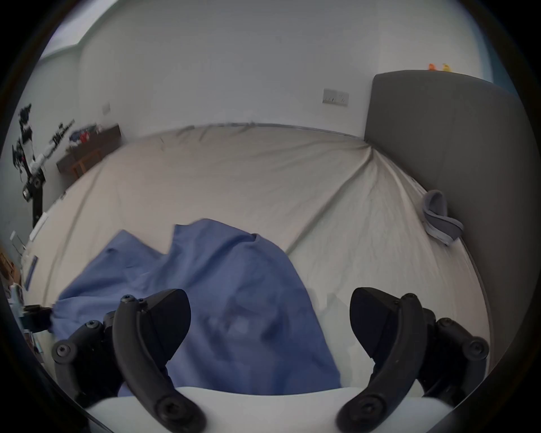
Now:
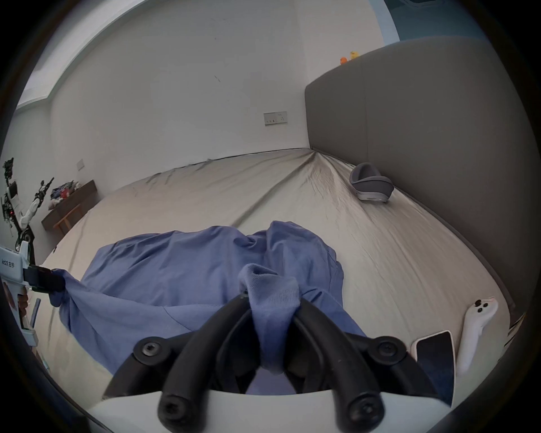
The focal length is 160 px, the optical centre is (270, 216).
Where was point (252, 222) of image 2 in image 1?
[324, 230]
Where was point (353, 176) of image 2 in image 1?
[425, 203]
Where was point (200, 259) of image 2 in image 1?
[258, 290]
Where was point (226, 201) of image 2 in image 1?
[281, 187]
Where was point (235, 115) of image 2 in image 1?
[291, 82]
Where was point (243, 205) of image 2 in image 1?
[306, 200]
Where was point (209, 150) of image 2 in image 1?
[253, 113]
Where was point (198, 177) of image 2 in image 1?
[239, 142]
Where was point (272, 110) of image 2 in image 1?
[334, 88]
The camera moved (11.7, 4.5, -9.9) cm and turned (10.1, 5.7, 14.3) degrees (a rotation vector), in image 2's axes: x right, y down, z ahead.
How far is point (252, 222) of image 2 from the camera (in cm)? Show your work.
Match in image 1: (324, 230)
Lens distortion: small
Without the rotation = (324, 230) rotated by (-10.1, -5.7, -14.3) degrees = (313, 246)
Disparity in x = 313 - 252 = 61 px
Pixels from centre = 313 - 270 = 43 px
Depth = (focal length * move right - pixels from centre * move ahead) / disparity = (160 * 11.7 - 43 * (-9.9)) / 61 = (1872 - (-425.7)) / 61 = 2297.7 / 61 = 37.7 cm
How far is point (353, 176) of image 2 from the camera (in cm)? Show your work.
Match in image 1: (425, 203)
Lens distortion: too large to triangulate
Depth by eye ~ 44.6 cm
